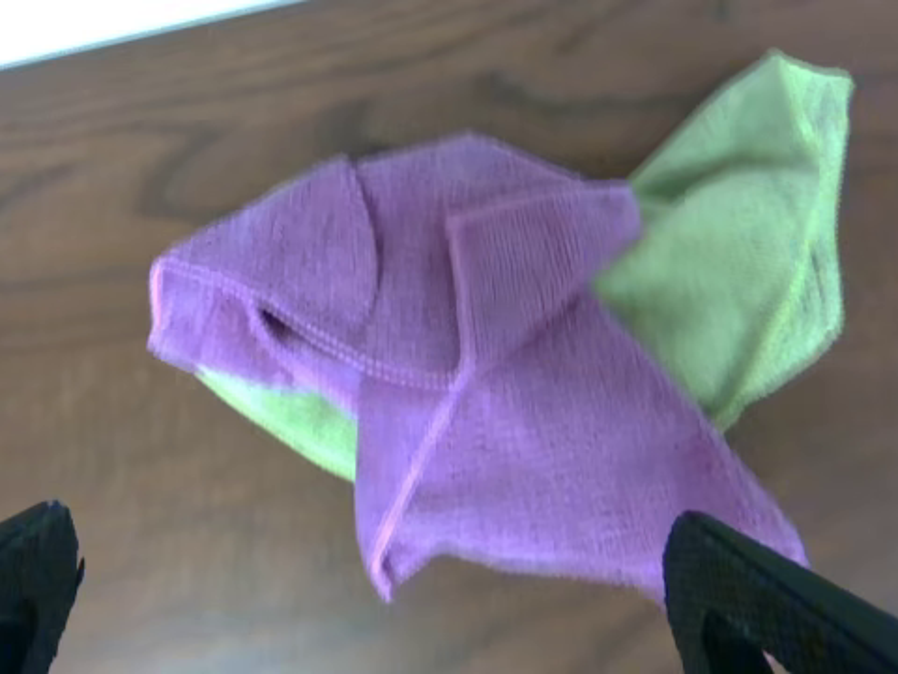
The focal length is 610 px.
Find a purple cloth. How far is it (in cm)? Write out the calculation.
Location: (384, 291)
Edges: (336, 160), (537, 572)
Size in pixels = √((537 − 336)² + (572 − 160)²) = 458 px
Physical size ≈ 17.2 cm
Distance from the camera = focal length × physical size ÷ size in pixels = 610 × 17.2 ÷ 458 = 22.9 cm
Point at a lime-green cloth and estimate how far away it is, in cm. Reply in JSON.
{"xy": [721, 291], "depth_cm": 21.6}
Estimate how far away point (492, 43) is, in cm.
28.9
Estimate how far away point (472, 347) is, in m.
0.206
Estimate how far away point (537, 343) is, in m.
0.212
